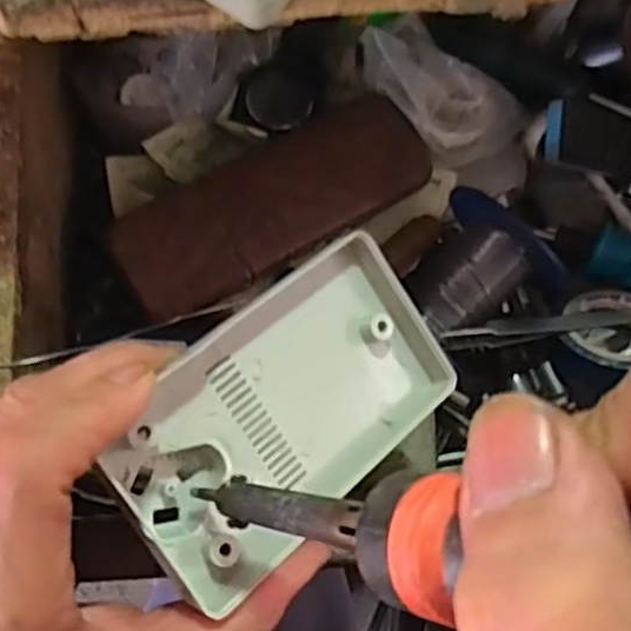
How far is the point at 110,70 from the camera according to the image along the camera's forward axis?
1.114 feet

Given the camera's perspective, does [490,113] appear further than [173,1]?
Yes

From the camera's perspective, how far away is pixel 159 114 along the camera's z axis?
1.147 feet

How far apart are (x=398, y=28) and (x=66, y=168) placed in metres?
0.17

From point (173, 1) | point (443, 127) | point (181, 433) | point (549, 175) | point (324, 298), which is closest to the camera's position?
point (173, 1)

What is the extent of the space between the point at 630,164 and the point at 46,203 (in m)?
0.28

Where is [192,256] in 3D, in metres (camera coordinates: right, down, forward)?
(-0.053, -0.026, 0.329)

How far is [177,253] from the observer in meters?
0.33

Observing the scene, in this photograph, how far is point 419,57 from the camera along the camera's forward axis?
356 mm

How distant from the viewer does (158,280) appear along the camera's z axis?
325mm

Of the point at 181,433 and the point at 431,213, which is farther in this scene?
the point at 431,213

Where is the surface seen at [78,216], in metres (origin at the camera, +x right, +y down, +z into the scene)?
(-0.111, -0.047, 0.356)

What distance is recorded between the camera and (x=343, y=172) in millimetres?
353

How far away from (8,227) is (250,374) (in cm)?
10.6

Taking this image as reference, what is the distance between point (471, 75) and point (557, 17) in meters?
0.07

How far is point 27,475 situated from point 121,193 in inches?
8.03

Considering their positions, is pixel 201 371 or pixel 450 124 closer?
pixel 201 371

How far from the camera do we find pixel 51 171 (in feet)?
1.05

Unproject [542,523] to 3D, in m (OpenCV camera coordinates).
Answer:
(0.029, 0.026, 0.101)

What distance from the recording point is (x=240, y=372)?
0.794 ft

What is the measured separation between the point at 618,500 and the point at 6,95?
25.8 centimetres

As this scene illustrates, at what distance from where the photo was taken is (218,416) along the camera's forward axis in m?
0.24

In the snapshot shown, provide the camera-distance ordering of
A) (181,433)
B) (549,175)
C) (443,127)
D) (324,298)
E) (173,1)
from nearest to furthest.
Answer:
(173,1), (181,433), (324,298), (443,127), (549,175)
